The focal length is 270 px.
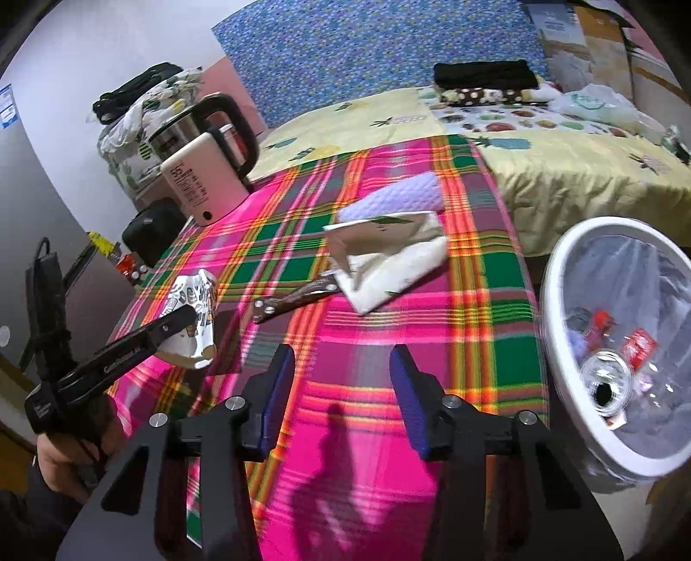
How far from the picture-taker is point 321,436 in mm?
149

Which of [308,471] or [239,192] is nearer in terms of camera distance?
[308,471]

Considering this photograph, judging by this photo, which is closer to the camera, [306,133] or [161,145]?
[161,145]

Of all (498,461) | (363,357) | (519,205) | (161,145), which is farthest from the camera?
(519,205)

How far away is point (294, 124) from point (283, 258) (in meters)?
1.181

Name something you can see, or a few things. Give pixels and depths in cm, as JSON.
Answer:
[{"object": "bin", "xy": [562, 276], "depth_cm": 14.8}]

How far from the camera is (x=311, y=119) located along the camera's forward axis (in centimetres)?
111.4

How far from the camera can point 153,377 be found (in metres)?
0.239

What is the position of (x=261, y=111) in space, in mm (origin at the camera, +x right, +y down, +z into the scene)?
(-443, -1023, 1253)

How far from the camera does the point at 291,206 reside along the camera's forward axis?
0.372 meters

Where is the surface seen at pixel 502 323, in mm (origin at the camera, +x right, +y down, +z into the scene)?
(112, 24, 155)

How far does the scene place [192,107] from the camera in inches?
13.27

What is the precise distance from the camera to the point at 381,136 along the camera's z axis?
2.236ft

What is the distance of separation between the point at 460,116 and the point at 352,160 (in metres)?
0.547

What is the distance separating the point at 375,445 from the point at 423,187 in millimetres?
224

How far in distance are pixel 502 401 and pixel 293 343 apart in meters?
0.158

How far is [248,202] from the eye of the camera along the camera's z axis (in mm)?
447

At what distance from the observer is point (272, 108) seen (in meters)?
1.235
